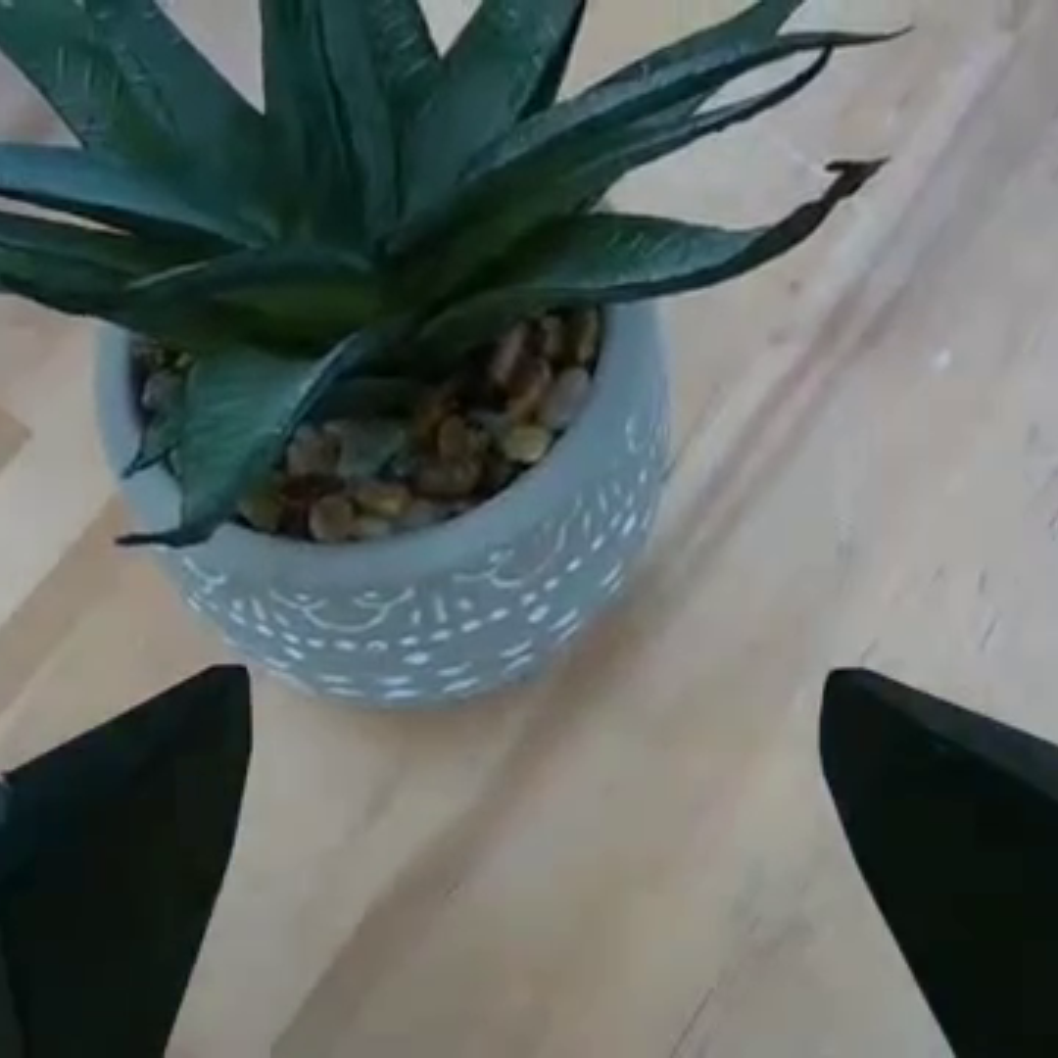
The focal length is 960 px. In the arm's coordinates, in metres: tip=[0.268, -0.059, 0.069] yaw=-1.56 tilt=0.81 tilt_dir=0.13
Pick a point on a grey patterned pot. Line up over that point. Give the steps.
Grey patterned pot: at (412, 545)
Where the gripper would land: (525, 819)
Offset right in the picture ≈ -0.012 m
Offset up in the picture ≈ 0.025 m
Picture right, in the arm's axes = (cos(yaw), sin(yaw)) = (cos(-1.56), sin(-1.56)) = (0.011, -1.000)
Picture up, in the arm's axes = (-sin(yaw), cos(yaw)) = (1.000, 0.011)
Move = offset right * picture right + offset up * picture up = -0.012 * (0.011, -1.000) + 0.025 * (1.000, 0.011) = (0.025, 0.012) m
Goal = tip + move = (0.268, -0.059) + (0.025, 0.012) = (0.293, -0.047) m
Distance to move = sqrt(0.025^2 + 0.012^2) = 0.028 m
Lined up before moving (within 0.02 m)? 0.028 >= 0.02, so no
